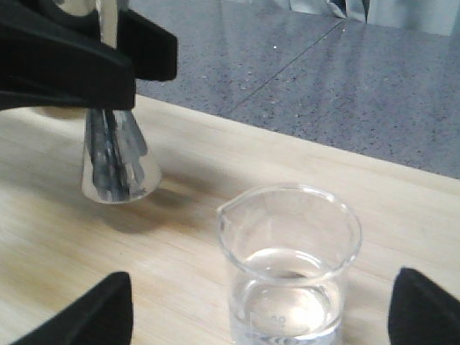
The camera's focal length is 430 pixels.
The wooden board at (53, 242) on the left side of the tool? Answer: Yes
The wooden board is how far from the camera? Answer: The wooden board lies at roughly 21.7 cm from the camera.
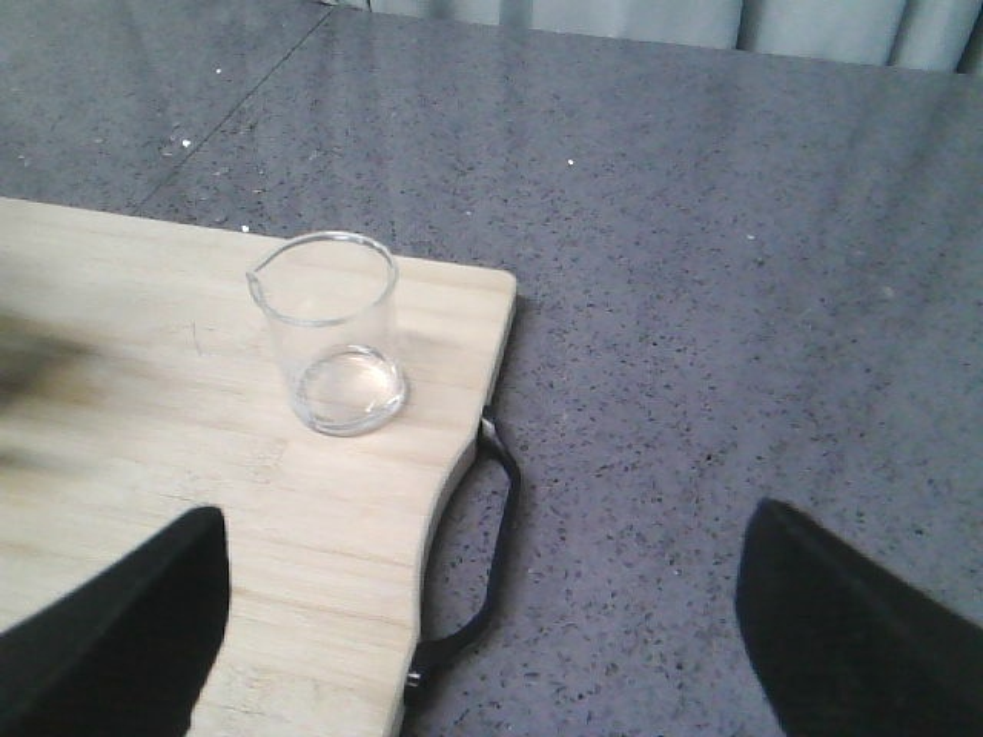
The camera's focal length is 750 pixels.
The black handle on the left side of the tool? Answer: Yes
The wooden board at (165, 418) is how far from the camera? Answer: The wooden board lies at roughly 28.1 cm from the camera.
